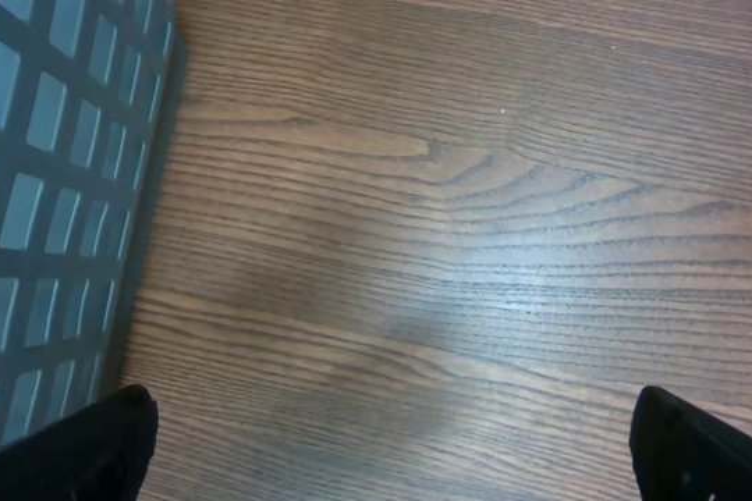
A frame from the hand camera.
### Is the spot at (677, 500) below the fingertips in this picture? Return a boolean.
true

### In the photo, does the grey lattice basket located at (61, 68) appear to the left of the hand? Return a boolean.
true

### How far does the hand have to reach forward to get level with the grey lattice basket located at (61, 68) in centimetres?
around 10.4 cm

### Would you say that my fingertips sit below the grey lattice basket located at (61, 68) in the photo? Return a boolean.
true

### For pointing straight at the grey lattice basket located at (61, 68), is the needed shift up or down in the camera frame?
up

